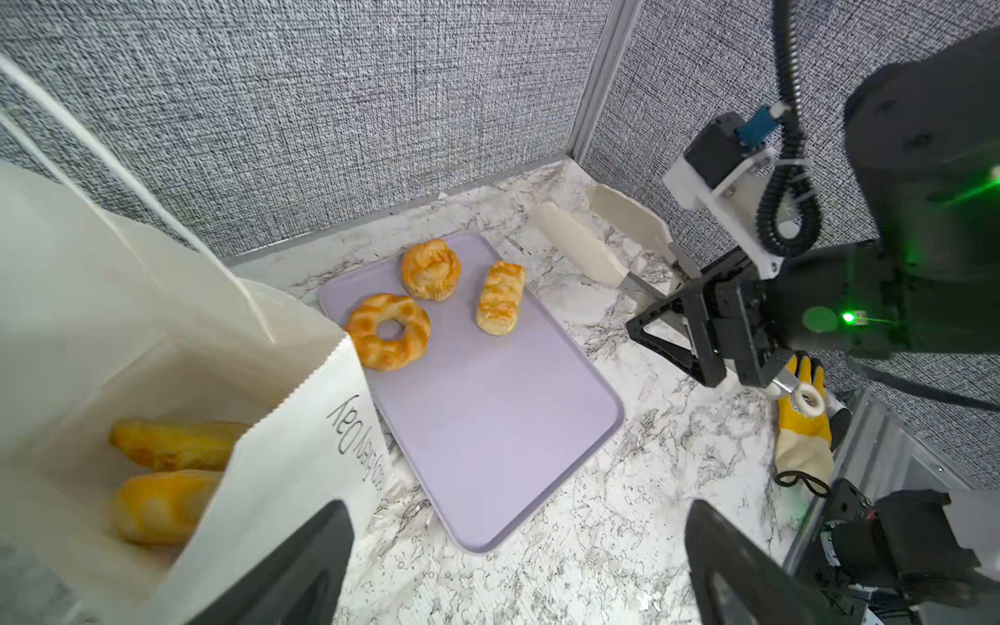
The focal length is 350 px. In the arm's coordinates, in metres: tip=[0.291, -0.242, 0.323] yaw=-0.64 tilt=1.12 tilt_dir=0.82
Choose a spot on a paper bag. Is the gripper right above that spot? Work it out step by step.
Paper bag: pixel (162, 352)
Where the gripper would land: (441, 576)
Error right in the image ~ -0.260 m
Error up in the image ~ 0.145 m
Image right, in the arm's axes = (cos(yaw), sin(yaw)) = (cos(-0.64), sin(-0.64)) = (0.802, -0.597)
Image up, in the arm's axes = (-sin(yaw), cos(yaw)) = (0.597, 0.802)
Move = error right * image right + error up * image up = -0.260 * (0.802, -0.597) + 0.145 * (0.597, 0.802) = (-0.122, 0.272) m
Goal = tip + move = (0.291, -0.242) + (-0.122, 0.272) = (0.169, 0.030) m
Distance to move = sqrt((-0.122)**2 + 0.272**2) = 0.298 m
Lined up (within 0.02 m)? 0.298 >= 0.02, so no
